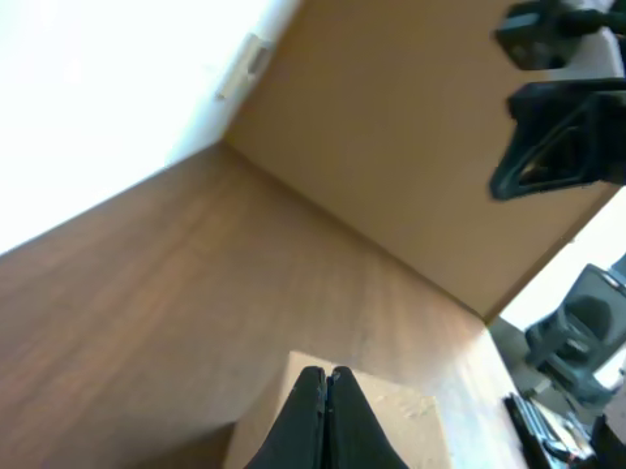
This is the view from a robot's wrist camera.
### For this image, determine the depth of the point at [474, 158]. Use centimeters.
It's roughly 96.0 cm from the lens.

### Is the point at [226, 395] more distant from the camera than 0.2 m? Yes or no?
yes

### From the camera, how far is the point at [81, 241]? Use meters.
I'd estimate 0.475 m.

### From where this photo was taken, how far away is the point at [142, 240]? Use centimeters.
53.6 cm.

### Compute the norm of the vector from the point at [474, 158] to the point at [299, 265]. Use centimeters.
About 51.4 cm.

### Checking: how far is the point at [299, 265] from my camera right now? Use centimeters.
Roughly 72.2 cm from the viewpoint.

